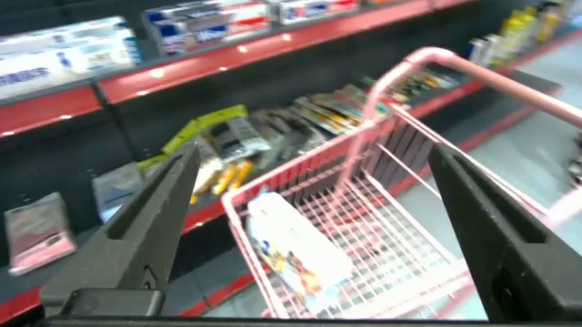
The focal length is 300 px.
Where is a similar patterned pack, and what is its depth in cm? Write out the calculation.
Position in the image: (296, 245)
Endpoints: (253, 200), (334, 289)
Size in pixels = √((334 - 253)² + (289 - 200)²) = 120 px
True size ≈ 21.7 cm
Depth = focal length × true size / size in pixels = 300 × 21.7 / 120 = 54.2 cm
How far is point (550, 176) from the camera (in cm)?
148.5
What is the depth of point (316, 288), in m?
0.49
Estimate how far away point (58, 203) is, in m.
0.82
